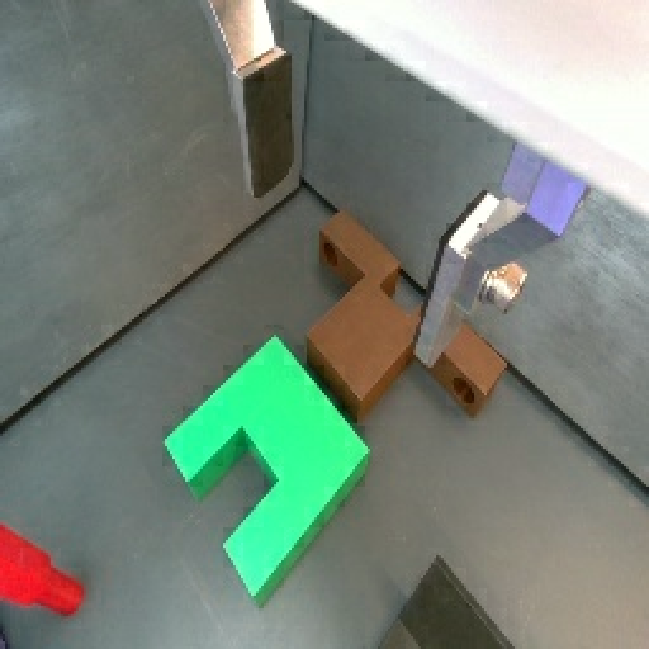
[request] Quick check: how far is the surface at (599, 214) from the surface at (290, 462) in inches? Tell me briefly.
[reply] Around 10.6 inches, point to point.
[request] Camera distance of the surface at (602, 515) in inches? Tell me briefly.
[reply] 11.0 inches from the camera.
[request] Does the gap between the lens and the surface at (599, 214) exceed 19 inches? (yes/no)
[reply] No
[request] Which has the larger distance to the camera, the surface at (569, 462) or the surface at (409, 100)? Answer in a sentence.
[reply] I think the surface at (409, 100).
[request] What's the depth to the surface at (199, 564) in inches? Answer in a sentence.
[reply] Its depth is about 10.3 inches.
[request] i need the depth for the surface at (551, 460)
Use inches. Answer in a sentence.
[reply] The camera is 11.7 inches from the surface at (551, 460).
